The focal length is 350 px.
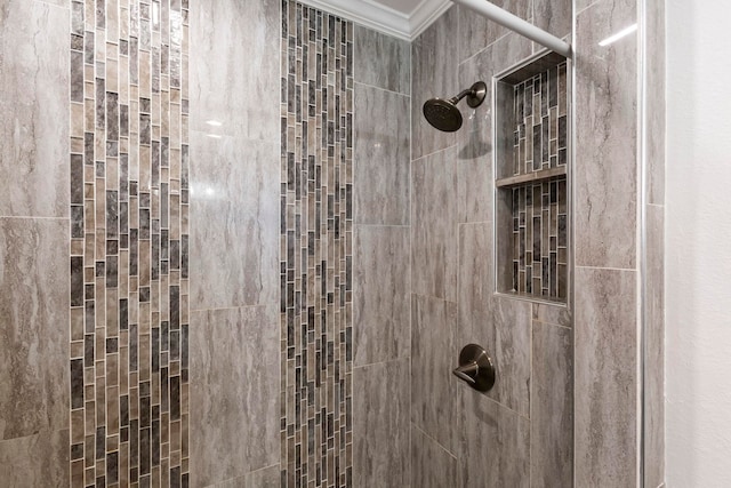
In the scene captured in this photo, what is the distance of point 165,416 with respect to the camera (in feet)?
3.27

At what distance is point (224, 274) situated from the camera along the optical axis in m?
1.08

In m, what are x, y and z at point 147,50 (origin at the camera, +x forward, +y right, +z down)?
(0.98, -0.61, -0.54)

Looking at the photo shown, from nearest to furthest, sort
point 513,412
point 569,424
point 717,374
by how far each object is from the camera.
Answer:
point 717,374, point 569,424, point 513,412

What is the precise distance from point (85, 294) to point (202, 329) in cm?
31

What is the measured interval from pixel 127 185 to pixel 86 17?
44 cm

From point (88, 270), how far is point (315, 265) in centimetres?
64

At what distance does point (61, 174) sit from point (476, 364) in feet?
4.14

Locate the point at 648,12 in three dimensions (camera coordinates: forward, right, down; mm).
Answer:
(604, 489, -401)

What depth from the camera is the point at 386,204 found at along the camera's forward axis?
1378 mm

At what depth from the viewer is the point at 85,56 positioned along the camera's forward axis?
910 millimetres

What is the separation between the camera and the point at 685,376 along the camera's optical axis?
0.61 metres

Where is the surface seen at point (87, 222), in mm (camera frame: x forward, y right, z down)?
(915, -729, -57)

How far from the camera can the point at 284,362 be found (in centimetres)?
117

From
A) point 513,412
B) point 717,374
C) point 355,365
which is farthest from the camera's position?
point 355,365

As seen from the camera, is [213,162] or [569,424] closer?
[569,424]

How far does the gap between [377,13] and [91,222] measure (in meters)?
1.19

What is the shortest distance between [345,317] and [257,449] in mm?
502

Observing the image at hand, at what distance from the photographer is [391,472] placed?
1.38 metres

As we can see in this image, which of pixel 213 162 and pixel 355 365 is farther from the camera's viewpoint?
pixel 355 365

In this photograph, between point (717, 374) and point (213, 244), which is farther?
point (213, 244)

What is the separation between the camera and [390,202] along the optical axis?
4.55 feet

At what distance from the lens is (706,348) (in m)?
0.59
